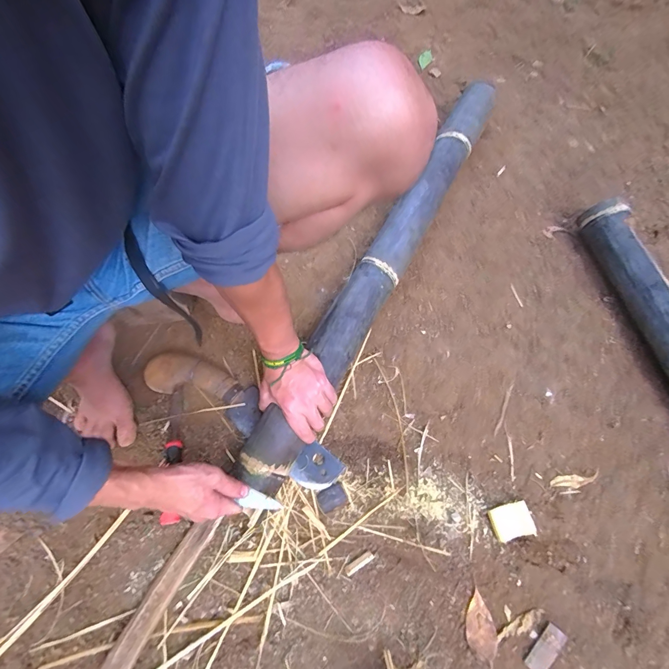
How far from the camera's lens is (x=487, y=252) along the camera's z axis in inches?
28.13

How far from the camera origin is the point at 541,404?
0.600 m

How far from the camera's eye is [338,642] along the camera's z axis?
48.8 centimetres

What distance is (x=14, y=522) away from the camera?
0.543 meters

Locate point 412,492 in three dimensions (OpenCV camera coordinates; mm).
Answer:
(125, 253, 558)

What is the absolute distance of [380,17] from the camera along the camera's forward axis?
41.82 inches

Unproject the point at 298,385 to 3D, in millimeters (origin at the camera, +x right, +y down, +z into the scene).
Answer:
(-53, 74, 509)

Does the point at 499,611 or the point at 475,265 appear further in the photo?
the point at 475,265

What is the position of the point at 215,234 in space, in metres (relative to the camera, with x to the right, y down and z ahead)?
(-0.097, -0.082, 0.285)

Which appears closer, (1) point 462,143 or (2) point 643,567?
(2) point 643,567

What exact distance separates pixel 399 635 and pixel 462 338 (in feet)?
1.552

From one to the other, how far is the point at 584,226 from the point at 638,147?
331 millimetres

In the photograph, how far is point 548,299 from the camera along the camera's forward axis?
2.171 ft

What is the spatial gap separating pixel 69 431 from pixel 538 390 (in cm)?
68.5

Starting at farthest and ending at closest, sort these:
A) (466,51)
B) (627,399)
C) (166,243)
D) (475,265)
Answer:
(466,51), (475,265), (627,399), (166,243)

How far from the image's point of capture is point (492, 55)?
91.3 centimetres

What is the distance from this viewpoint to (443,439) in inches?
23.18

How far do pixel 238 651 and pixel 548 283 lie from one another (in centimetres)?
78.7

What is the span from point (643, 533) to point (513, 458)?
0.201 m

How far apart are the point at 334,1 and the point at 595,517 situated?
1.503 meters

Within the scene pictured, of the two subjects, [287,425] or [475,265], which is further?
[475,265]

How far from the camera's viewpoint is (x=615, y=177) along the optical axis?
778mm

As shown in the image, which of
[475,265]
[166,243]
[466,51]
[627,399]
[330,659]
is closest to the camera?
[166,243]
